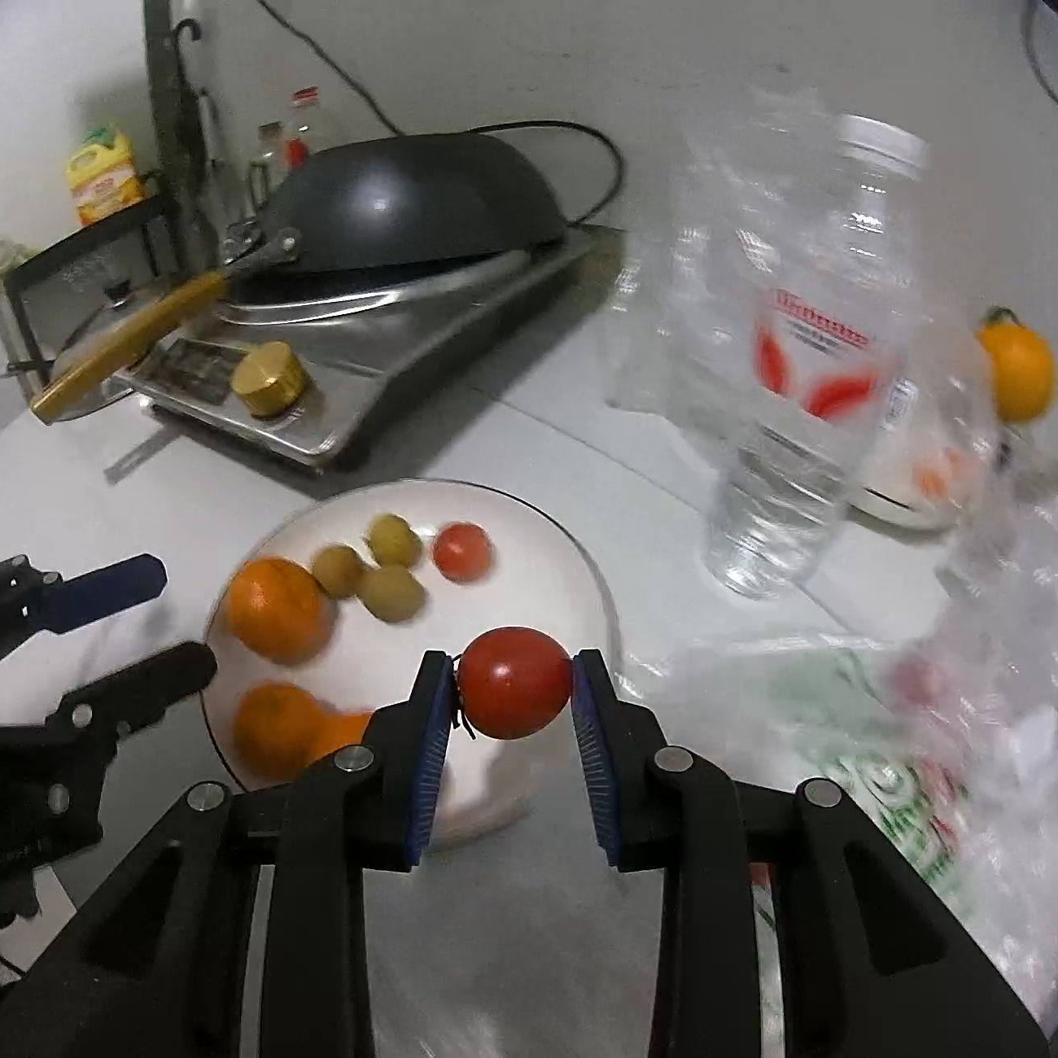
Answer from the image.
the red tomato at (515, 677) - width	1.1 in
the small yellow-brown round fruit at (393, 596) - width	1.1 in
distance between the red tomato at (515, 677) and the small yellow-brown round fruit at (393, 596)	4.4 in
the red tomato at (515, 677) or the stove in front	the red tomato
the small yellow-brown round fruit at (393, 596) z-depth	8.2 in
